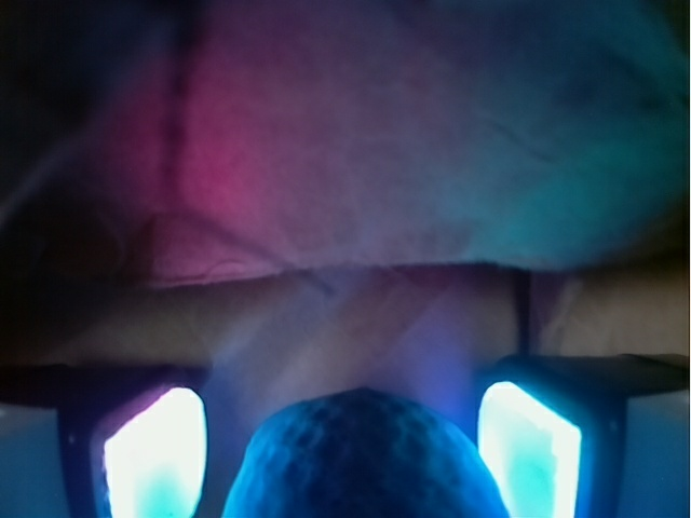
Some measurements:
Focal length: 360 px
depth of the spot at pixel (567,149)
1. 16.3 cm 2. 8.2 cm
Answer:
2
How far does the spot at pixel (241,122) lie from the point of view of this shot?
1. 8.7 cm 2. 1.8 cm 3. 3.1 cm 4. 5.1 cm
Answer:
1
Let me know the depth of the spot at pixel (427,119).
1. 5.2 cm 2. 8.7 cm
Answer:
2
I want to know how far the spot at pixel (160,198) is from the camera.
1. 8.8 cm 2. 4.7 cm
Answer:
1
